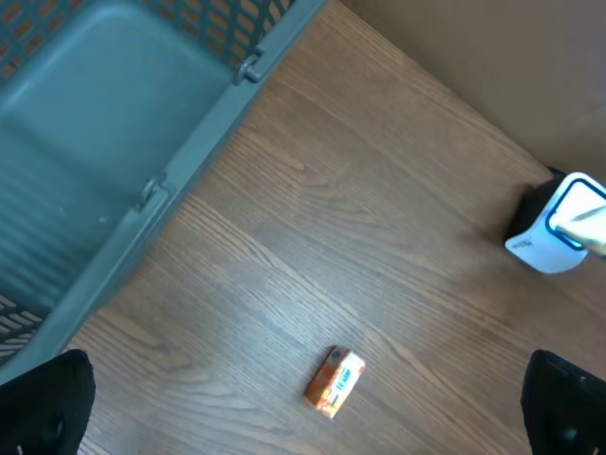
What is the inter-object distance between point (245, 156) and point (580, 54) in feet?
1.43

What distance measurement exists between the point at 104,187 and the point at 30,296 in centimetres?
14.1

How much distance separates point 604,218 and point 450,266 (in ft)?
0.63

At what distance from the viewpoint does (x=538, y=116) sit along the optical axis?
0.60m

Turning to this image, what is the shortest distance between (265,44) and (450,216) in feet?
1.38

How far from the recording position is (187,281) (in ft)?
1.61

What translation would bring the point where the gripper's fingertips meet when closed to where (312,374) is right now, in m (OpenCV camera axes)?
(0.013, 0.147, 0.409)

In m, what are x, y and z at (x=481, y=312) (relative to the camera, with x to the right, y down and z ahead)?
(0.253, 0.121, 0.578)

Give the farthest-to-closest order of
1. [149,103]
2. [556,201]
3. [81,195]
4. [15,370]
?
1. [556,201]
2. [149,103]
3. [81,195]
4. [15,370]

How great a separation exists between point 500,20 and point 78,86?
536 mm

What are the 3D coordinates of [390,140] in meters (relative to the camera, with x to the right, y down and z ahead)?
(0.128, -0.126, 0.598)

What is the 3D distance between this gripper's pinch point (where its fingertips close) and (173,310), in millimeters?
419

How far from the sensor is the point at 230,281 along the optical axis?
503mm

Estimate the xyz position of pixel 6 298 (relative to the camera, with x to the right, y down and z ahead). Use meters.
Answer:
(-0.311, 0.075, 0.425)

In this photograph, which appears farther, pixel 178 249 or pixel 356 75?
pixel 356 75

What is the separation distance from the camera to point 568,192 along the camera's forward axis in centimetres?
55.5

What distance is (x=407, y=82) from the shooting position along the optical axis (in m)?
0.63

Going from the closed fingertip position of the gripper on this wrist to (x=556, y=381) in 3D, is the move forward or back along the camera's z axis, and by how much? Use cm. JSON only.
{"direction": "back", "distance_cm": 1.8}

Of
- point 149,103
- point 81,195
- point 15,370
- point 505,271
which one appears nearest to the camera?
point 15,370

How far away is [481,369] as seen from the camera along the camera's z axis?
0.56 m

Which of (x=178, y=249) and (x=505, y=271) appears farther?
(x=505, y=271)

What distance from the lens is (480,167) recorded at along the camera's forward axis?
0.63 meters

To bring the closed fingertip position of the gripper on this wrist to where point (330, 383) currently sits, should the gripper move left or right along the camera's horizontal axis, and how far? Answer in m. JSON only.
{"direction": "right", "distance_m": 0.032}

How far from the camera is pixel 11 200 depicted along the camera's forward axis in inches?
17.77

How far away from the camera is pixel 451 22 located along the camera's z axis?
1.857ft

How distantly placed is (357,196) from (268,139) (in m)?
0.14

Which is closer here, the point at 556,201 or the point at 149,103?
the point at 149,103
